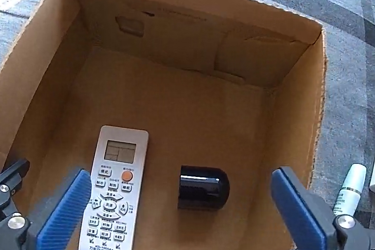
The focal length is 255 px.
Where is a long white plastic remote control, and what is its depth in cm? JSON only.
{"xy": [115, 197], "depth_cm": 20.1}
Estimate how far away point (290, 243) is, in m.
0.114
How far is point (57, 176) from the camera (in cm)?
22.4
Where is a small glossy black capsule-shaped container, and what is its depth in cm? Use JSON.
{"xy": [203, 188], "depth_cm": 19.2}
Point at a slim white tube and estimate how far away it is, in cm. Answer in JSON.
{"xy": [349, 189], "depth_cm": 21.6}
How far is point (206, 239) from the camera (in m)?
0.207
